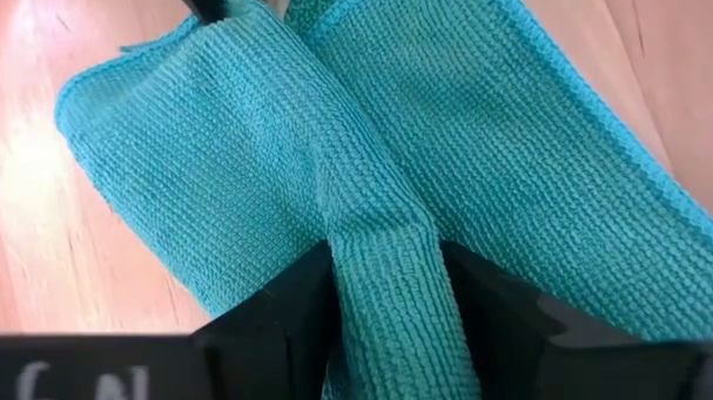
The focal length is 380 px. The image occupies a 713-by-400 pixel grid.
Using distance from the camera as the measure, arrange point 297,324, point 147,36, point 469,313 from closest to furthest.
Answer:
point 297,324 → point 469,313 → point 147,36

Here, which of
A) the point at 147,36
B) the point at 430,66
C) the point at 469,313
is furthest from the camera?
the point at 147,36

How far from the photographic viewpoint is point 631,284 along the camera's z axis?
94 millimetres

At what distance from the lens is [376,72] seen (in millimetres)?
113

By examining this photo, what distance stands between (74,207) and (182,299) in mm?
58

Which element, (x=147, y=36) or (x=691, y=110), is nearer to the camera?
(x=691, y=110)

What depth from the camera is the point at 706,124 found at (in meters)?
0.092

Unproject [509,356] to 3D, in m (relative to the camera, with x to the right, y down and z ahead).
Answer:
(0.028, 0.029, 0.070)

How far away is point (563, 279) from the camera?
9.7 cm

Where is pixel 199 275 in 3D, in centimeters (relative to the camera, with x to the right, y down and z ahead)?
(-4.5, 2.2, 10.9)

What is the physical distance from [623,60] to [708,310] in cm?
6.4

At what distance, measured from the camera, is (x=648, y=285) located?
9.3cm

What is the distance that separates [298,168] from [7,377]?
0.075 m

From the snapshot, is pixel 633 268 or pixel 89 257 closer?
pixel 633 268

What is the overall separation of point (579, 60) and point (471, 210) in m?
0.048

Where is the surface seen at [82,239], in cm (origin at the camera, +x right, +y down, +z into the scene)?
(-10.3, 1.5, 14.2)

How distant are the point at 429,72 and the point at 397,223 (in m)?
0.046

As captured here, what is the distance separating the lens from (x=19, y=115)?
14.9 cm

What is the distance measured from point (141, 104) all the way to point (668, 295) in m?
0.152

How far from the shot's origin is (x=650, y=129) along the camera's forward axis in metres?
0.095

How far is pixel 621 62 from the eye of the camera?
96 mm

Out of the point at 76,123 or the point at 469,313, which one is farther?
the point at 76,123

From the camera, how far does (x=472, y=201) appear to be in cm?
10.4
